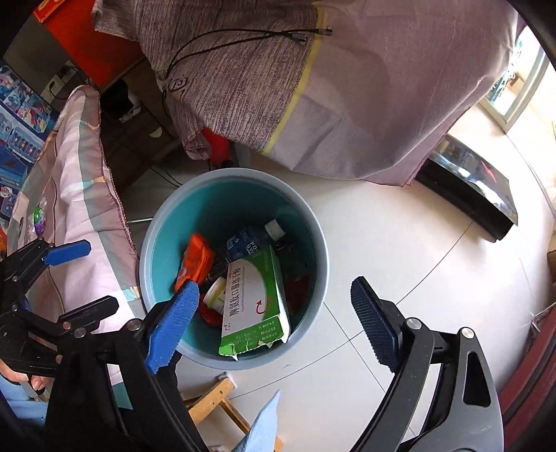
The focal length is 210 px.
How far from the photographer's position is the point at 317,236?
0.209 m

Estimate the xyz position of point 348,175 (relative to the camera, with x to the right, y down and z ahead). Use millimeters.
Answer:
(143, -95, 390)

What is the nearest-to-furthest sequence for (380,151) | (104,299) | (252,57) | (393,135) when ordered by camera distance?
(104,299), (252,57), (393,135), (380,151)

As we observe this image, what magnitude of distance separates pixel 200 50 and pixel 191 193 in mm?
268

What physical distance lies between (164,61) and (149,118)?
274 mm

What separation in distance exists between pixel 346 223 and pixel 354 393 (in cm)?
55.4

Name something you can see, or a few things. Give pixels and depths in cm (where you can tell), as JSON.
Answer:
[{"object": "purple cloth", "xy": [312, 87], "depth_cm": 25.5}, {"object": "teal trash bin", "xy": [163, 222], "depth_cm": 25.8}, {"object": "small white bottle", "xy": [215, 296], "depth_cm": 28.6}, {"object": "white-and-green medicine box", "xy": [255, 302], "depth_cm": 21.4}, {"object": "blue-labelled bottle", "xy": [251, 238], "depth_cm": 32.1}, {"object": "black board", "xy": [466, 181]}]

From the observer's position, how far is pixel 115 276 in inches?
8.04

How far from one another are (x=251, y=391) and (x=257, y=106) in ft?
2.453

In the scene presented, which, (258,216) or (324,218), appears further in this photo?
(324,218)

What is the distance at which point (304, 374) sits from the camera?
52.1 centimetres

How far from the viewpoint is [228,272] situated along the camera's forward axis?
0.297m

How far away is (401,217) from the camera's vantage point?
0.617 metres

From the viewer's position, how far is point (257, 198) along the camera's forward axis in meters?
0.289

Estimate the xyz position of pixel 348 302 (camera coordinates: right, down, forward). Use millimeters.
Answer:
(215, 231, 572)

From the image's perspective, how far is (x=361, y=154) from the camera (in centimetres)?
35.0

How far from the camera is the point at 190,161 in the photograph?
79.1 centimetres

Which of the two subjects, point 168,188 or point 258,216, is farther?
point 168,188
